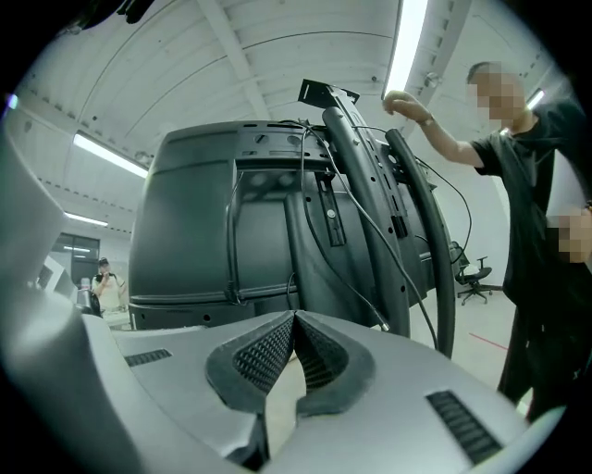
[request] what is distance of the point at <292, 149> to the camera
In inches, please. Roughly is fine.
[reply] 10
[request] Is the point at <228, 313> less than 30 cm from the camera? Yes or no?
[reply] Yes
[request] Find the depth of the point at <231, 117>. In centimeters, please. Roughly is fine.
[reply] 121
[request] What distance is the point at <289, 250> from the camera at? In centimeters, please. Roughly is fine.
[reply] 29
